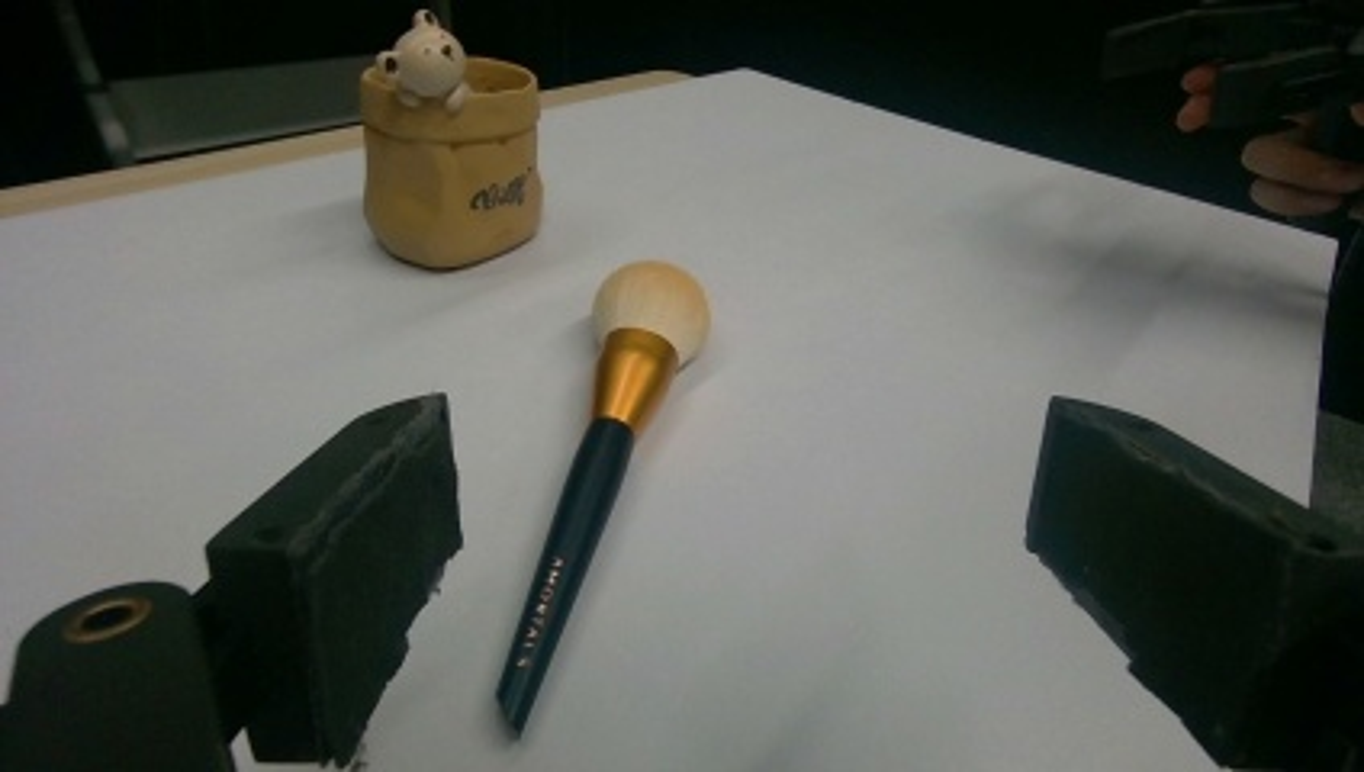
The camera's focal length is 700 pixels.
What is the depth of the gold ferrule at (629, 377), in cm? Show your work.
Physical span ≈ 2.5 cm
Edge pixels: (598, 365), (665, 391)
Span in pixels = sqrt((665 - 598)^2 + (391 - 365)^2) = 72 px
Depth = focal length * physical span / span in pixels = 700 * 2.5 / 72 = 24.3 cm
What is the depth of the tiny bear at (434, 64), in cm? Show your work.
Physical span ≈ 3.2 cm
Edge pixels: (399, 96), (459, 43)
Span in pixels = sqrt((459 - 399)^2 + (96 - 43)^2) = 80 px
Depth = focal length * physical span / span in pixels = 700 * 3.2 / 80 = 28.0 cm
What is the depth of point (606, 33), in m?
1.424
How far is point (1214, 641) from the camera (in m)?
0.074
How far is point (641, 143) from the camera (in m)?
0.495
